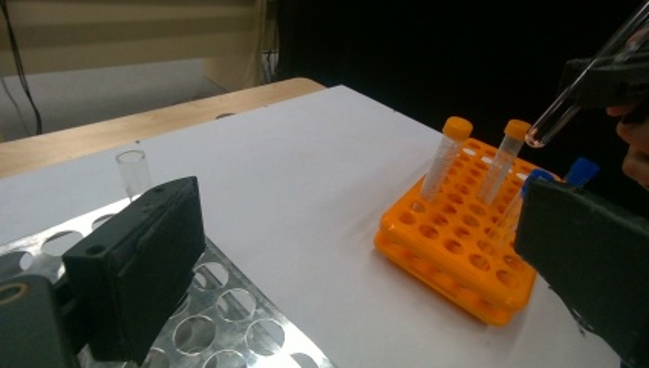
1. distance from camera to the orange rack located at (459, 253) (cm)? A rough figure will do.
Around 27 centimeters.
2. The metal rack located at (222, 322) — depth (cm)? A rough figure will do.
16 centimeters from the camera.
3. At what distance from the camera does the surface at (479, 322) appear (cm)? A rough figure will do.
Depth: 27 centimeters.
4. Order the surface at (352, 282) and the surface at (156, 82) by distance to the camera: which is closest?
The surface at (352, 282) is nearer.
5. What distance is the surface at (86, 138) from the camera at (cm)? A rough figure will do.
It's roughly 41 centimeters from the lens.
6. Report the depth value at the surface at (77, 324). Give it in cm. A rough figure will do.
Approximately 6 centimeters.
